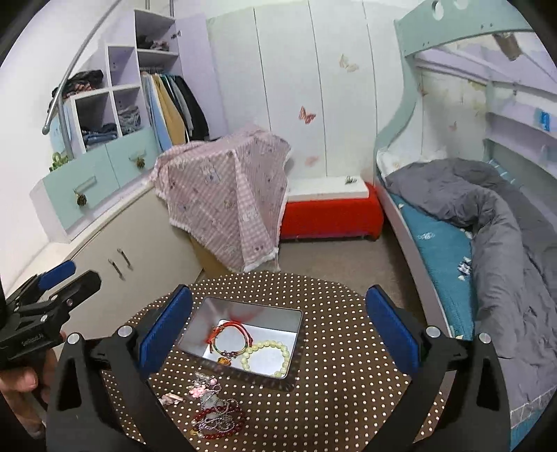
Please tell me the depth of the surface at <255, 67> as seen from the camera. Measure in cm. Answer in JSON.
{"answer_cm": 121.7}

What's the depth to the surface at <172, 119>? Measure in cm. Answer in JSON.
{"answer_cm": 105.3}

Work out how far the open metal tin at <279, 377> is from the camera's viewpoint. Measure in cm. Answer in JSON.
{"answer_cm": 17.8}

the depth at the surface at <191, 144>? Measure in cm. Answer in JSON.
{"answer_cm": 114.9}

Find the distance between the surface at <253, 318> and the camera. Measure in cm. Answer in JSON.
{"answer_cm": 28.8}

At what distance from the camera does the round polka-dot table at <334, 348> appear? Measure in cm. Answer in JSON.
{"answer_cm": 25.5}

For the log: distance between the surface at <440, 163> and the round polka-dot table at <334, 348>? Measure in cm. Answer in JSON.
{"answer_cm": 141.0}

